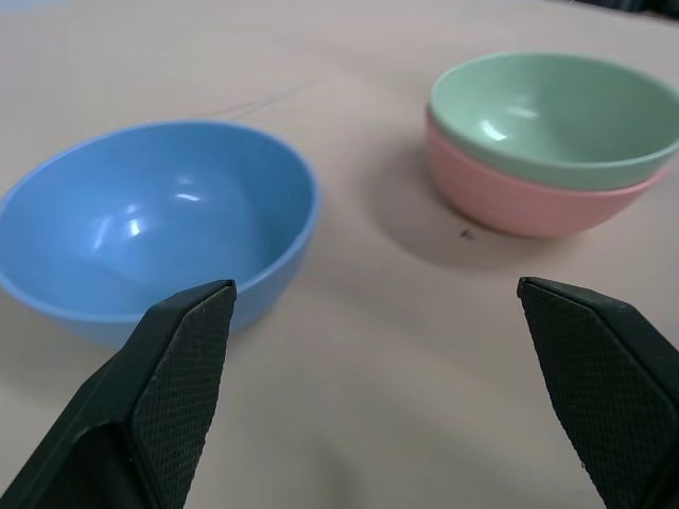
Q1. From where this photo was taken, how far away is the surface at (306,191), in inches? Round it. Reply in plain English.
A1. The distance between the lens and the surface at (306,191) is 8 in.

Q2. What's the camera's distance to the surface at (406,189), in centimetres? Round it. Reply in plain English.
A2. The estimated depth of the surface at (406,189) from the camera is 29 cm.

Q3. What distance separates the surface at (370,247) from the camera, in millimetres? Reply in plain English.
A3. Seen from the camera, the surface at (370,247) lies at a depth of 251 mm.

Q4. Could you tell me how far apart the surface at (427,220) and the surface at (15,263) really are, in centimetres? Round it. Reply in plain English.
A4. The distance separating the surface at (427,220) and the surface at (15,263) is roughly 22 cm.

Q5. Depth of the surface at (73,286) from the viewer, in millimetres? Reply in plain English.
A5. The surface at (73,286) has a depth from the camera of 203 mm.

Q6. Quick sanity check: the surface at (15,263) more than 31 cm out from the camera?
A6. No

